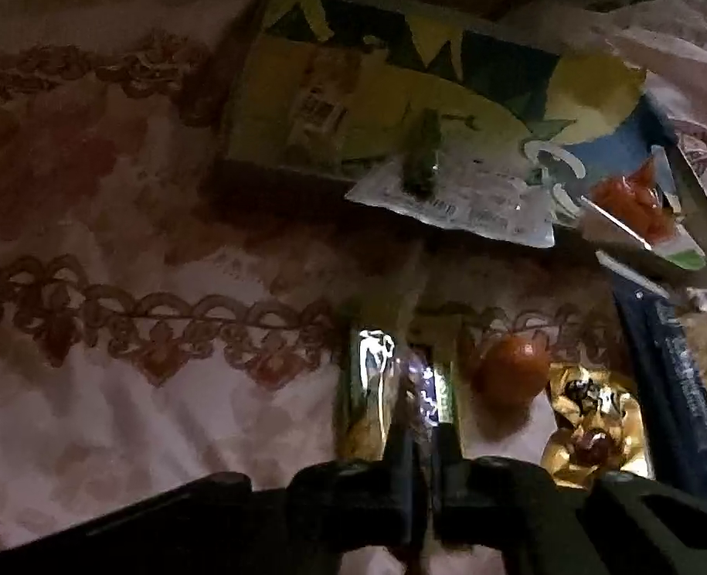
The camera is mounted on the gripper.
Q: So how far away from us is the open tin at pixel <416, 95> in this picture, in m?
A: 0.414 m
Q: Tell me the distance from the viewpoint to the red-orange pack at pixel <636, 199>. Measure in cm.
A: 32.5 cm
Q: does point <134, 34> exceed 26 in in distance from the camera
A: no
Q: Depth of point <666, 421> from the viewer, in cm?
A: 15.9 cm
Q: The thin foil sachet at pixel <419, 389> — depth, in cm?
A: 23.9 cm
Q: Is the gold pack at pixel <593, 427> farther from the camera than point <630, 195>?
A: no
